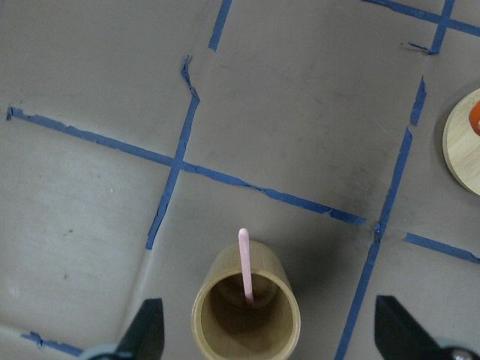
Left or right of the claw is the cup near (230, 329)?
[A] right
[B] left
B
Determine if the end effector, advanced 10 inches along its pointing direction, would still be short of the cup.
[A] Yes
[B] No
B
